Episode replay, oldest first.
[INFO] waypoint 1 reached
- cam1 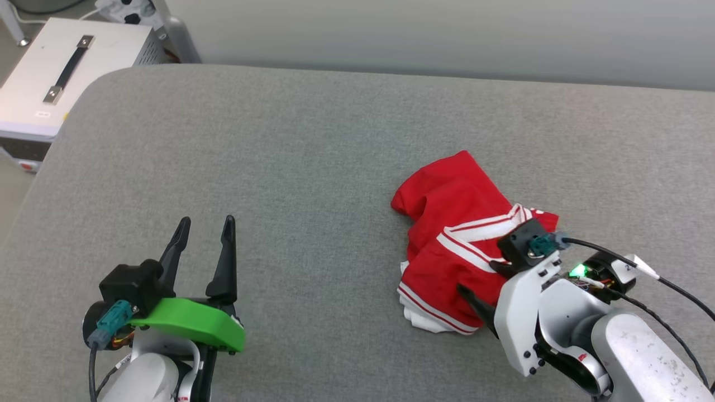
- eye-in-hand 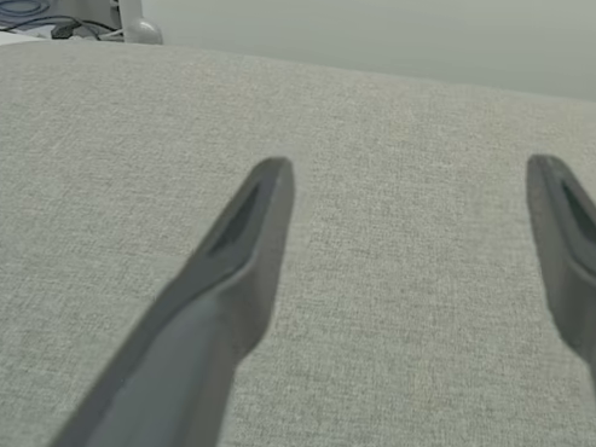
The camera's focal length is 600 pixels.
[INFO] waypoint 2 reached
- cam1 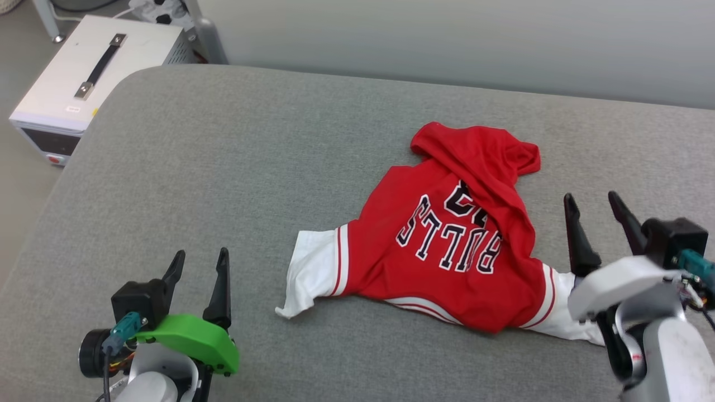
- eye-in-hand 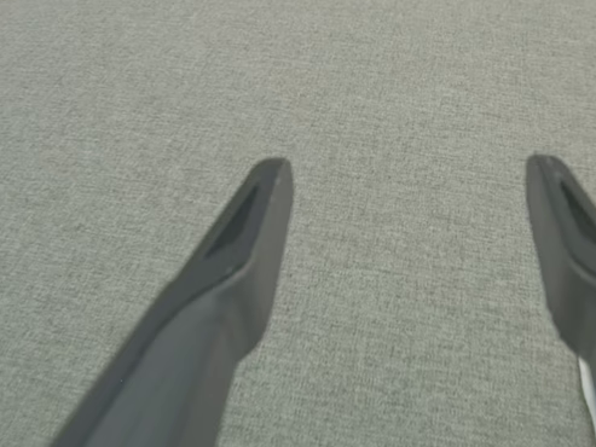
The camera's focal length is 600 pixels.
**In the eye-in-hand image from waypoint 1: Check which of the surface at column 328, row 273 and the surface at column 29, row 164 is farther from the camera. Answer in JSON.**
{"estimate": "surface at column 29, row 164"}

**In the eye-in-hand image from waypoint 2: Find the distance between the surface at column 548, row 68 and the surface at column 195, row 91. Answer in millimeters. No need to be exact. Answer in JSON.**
{"estimate_mm": 186}

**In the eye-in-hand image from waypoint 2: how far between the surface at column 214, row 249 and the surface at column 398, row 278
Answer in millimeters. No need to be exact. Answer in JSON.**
{"estimate_mm": 147}

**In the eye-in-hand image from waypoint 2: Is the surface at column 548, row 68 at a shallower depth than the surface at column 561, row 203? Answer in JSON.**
{"estimate": false}

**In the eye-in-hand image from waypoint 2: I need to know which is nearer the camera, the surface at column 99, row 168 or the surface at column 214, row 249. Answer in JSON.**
{"estimate": "surface at column 214, row 249"}

